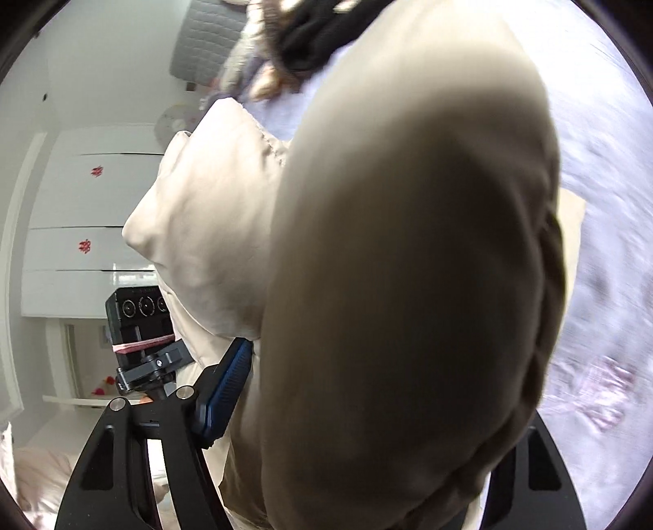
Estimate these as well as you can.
1. Estimate the distance from the camera to the spot at (136, 132). [m] Digits only.
1.49
2. Which is the far one, the spot at (173, 133) or the spot at (239, 82)?
spot at (173, 133)
3. Give me the range from the camera to the spot at (194, 108). [m] Digits only.
1.58
4. Under 0.88 m from the camera, the spot at (135, 128)?
No
5. Tell me how far into the scene the spot at (158, 146) sits, measured from the camera. [m] Digits only.
1.67
